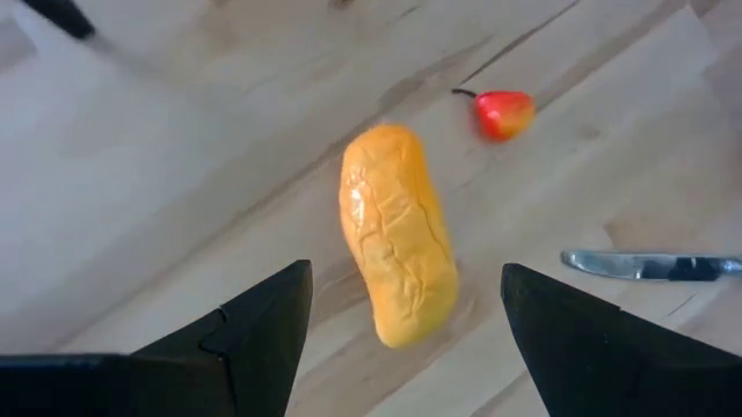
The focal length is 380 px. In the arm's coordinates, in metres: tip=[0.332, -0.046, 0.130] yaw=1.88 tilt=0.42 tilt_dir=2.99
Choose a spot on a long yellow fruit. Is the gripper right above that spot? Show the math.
Long yellow fruit: at (397, 236)
Spot straight below the gripper: (364, 254)
Error right in the image ≈ 0.014 m
Error up in the image ≈ 0.009 m
Image right, in the arm's axes = (cos(yaw), sin(yaw)) = (cos(1.88), sin(1.88)) = (-0.304, 0.953)
Image up, in the arm's axes = (-sin(yaw), cos(yaw)) = (-0.953, -0.304)
Move = error right × image right + error up × image up = 0.014 × (-0.304, 0.953) + 0.009 × (-0.953, -0.304) = (-0.013, 0.011) m
New position = tip + move = (0.332, -0.046) + (-0.013, 0.011) = (0.319, -0.035) m
Length of the move = √((-0.013)² + 0.011²) = 0.017 m
Lined up (within 0.02 m)? 0.017 < 0.02, so yes
